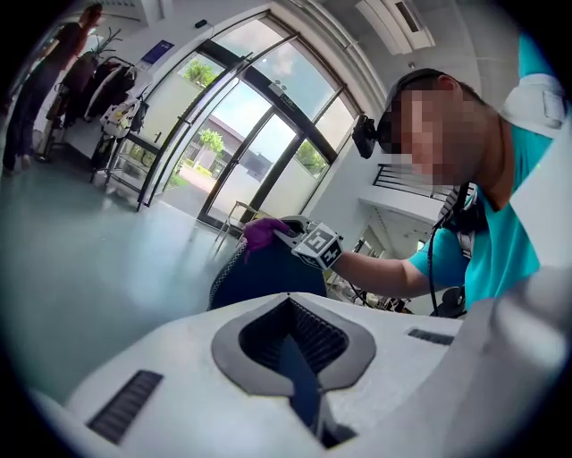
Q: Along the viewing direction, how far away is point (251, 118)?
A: Roughly 195.6 cm
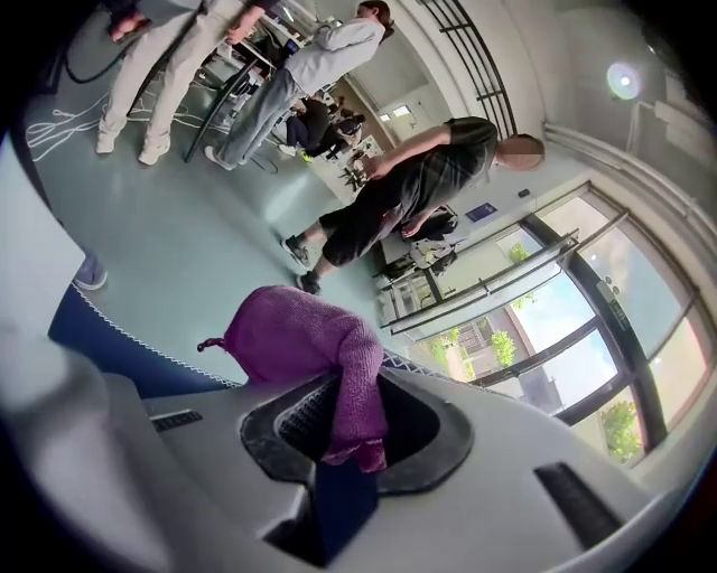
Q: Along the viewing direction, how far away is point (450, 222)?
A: Roughly 237.3 cm
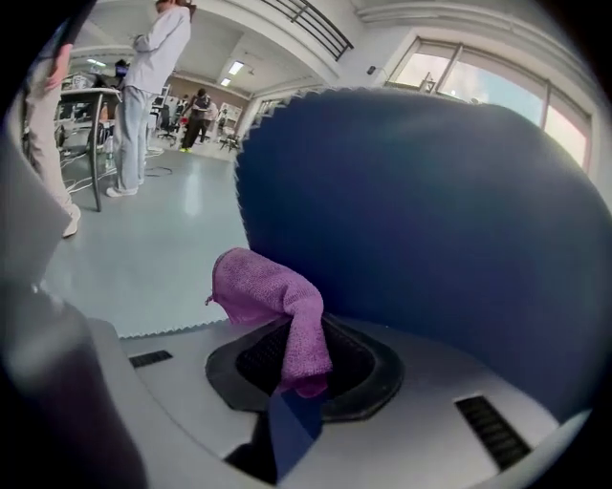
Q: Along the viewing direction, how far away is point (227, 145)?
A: Roughly 486.7 cm
